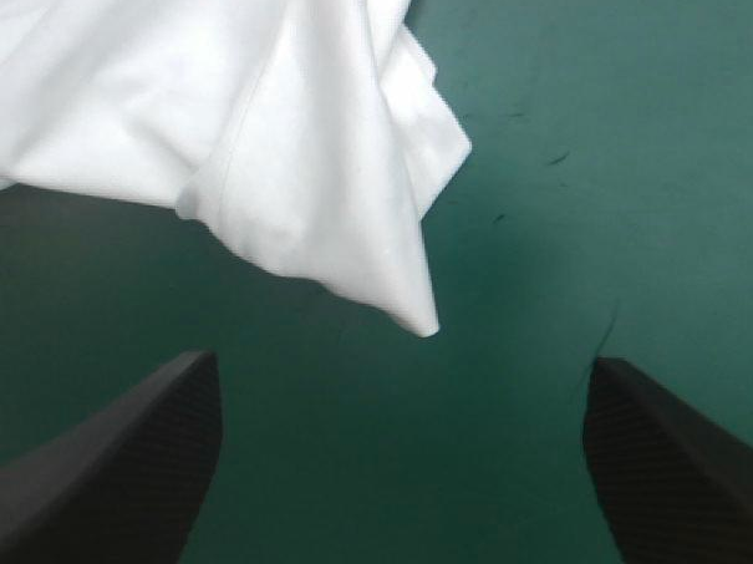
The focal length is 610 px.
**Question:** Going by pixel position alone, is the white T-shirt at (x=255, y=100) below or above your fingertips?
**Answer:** above

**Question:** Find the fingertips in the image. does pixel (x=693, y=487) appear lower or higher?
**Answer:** lower

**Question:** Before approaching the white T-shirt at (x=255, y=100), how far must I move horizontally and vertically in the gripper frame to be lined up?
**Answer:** left: 0.059 meters, then up: 0.037 meters

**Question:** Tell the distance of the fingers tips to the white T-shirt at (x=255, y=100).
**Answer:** 0.164 meters

